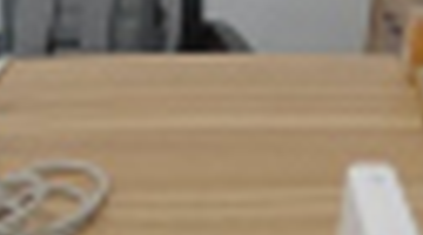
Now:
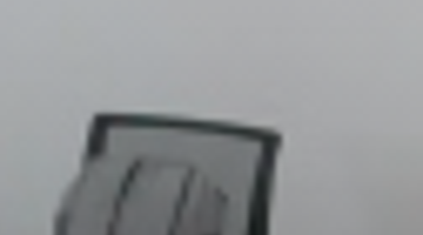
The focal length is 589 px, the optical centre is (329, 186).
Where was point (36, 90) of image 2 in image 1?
out of view
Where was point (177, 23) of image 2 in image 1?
out of view
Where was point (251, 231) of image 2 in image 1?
out of view
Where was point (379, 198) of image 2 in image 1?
out of view
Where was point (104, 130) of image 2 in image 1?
out of view
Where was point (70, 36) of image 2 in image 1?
out of view
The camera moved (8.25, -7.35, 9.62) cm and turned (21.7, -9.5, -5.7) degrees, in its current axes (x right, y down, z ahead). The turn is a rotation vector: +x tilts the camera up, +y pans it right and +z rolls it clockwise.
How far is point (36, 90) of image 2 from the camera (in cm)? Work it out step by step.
Same point in image 1: out of view, so can't triangulate
Estimated depth ~ 161.8 cm
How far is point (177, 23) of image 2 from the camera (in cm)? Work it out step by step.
Same point in image 1: out of view, so can't triangulate
Estimated depth ~ 157.5 cm
